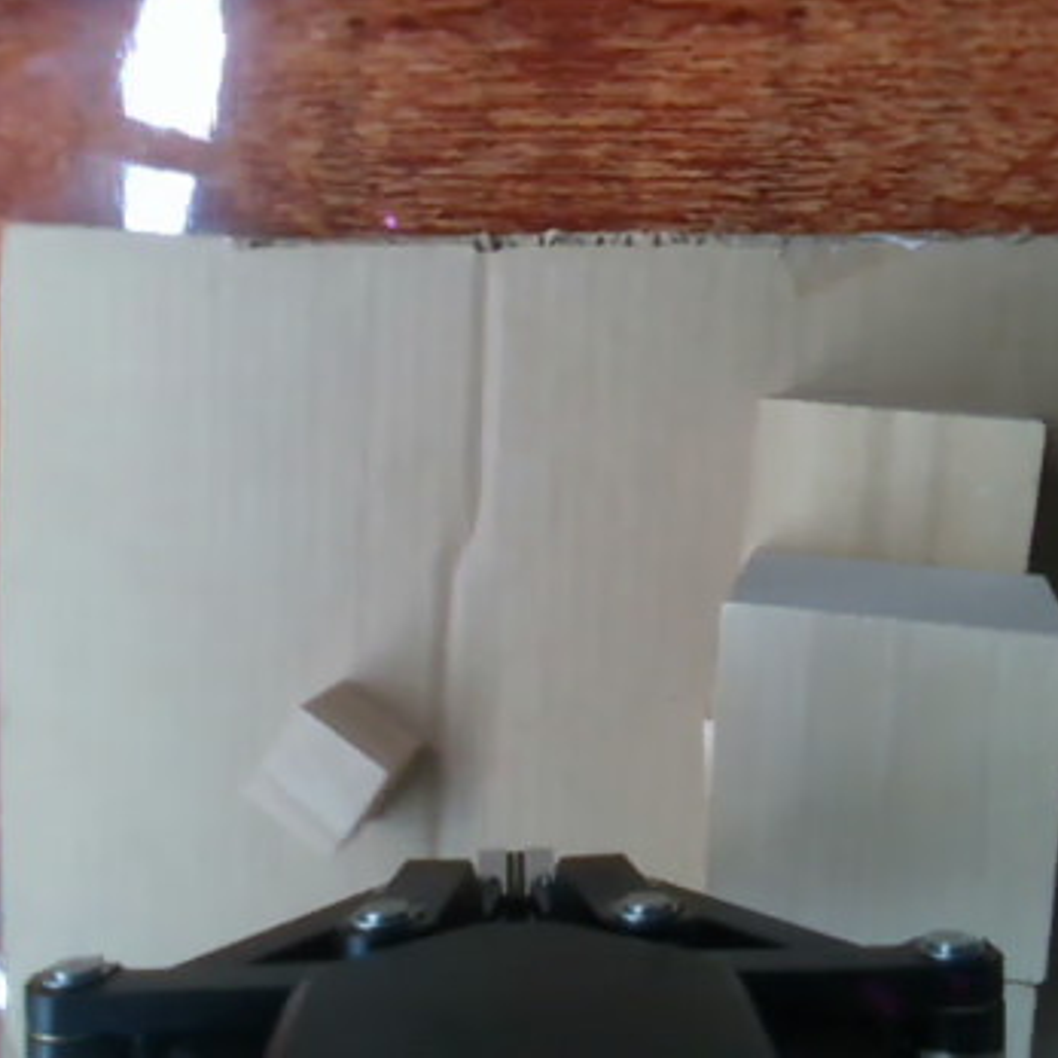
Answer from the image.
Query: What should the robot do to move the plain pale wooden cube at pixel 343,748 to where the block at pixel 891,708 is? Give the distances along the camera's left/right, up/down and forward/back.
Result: Right 4.4 inches / up 1.2 inches / back 4.8 inches.
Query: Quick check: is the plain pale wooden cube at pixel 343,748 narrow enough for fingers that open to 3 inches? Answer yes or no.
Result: Yes.
